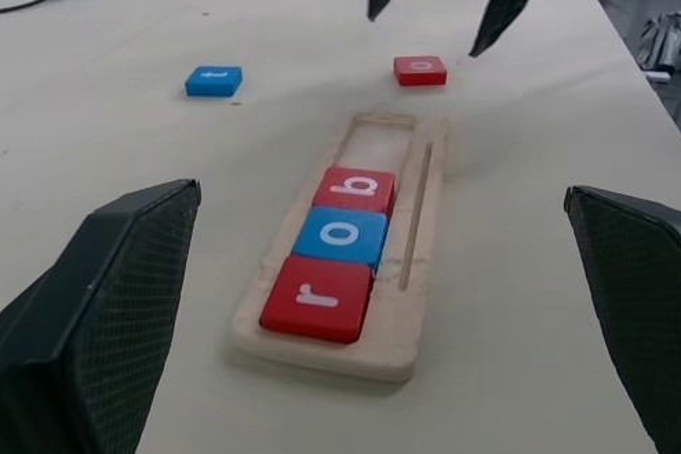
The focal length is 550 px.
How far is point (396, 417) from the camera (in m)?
0.173
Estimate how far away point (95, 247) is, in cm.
6.8
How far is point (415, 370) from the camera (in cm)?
18.7
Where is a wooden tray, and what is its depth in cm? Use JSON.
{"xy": [403, 145], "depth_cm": 31.0}
